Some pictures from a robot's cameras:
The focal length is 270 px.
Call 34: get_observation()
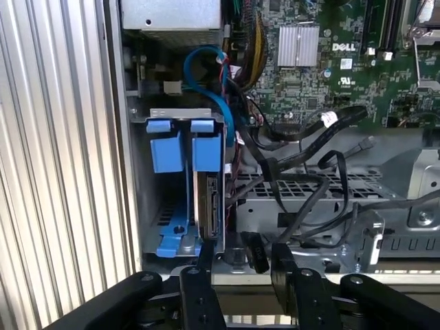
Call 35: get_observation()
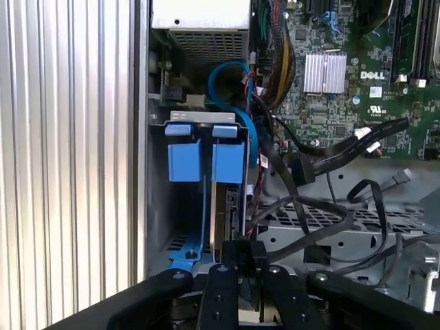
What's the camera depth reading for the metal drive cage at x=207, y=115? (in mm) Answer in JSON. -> {"result_mm": 183}
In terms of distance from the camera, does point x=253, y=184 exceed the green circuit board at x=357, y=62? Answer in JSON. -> {"result": false}
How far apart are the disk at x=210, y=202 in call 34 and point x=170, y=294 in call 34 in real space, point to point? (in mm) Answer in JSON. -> {"result_mm": 119}
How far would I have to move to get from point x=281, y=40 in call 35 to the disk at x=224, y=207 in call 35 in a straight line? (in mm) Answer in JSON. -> {"result_mm": 147}
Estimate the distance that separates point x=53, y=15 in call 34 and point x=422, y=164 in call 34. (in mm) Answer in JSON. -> {"result_mm": 438}
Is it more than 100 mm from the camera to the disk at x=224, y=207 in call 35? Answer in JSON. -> {"result": true}
